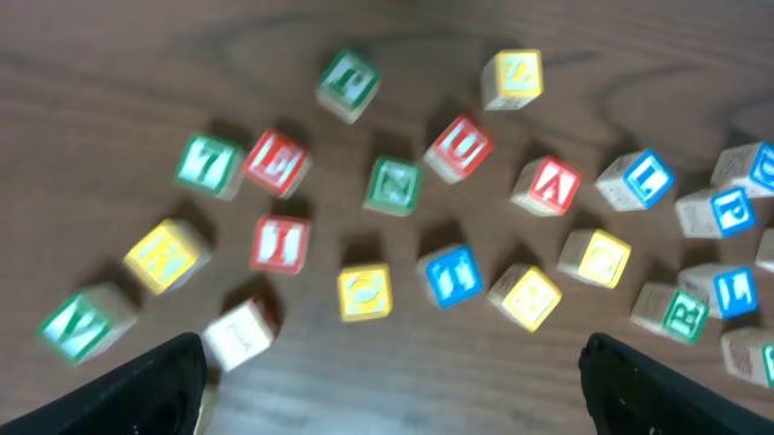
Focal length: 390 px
What translation, sideways and vertical only, points the jaws at the cube at <461, 146> (cm)? Positive means right and up.
=> (4.6, 0.2)
I'm aiming for the block at <595, 254>: left or right from here?
=> right
How far forward of the tool tip is the block at <595, 254>, along the tool axis (cm)?
=> 15.5
How far does the camera sit from the cube at <461, 146> (cm)?
=> 25.3
